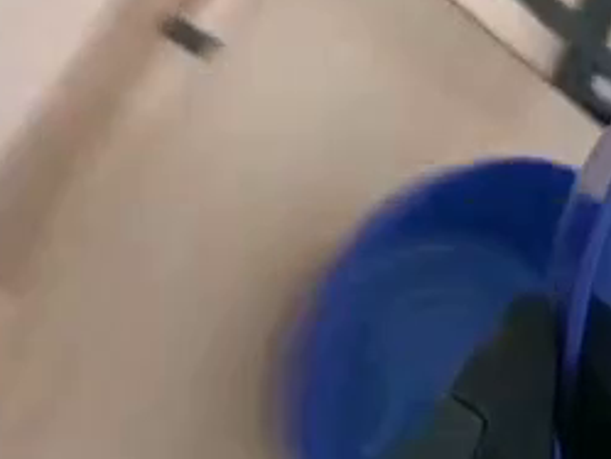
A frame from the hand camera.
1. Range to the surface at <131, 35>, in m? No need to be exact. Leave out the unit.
0.37
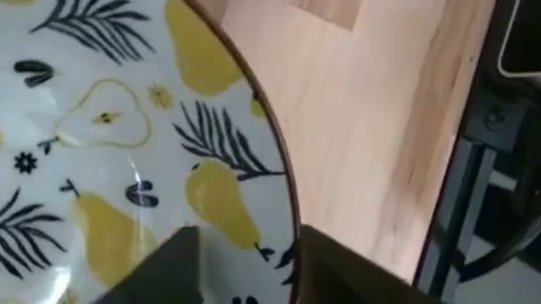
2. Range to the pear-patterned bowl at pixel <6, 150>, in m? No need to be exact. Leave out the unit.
0.10
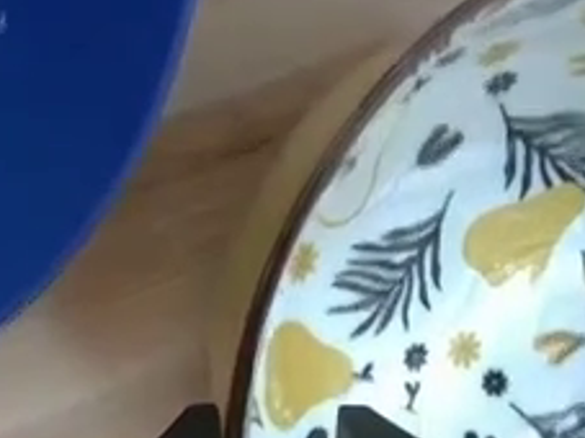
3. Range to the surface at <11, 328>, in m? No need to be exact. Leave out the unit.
0.13
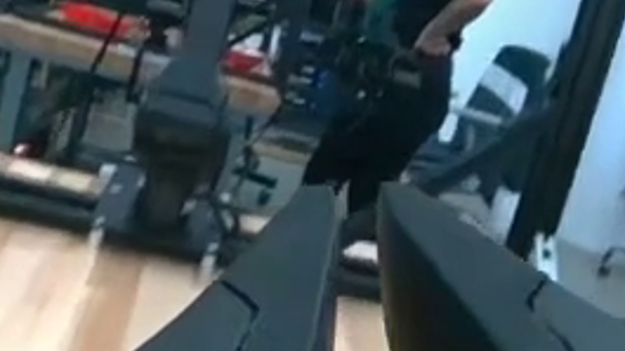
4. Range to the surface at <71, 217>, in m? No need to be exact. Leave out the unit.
0.75
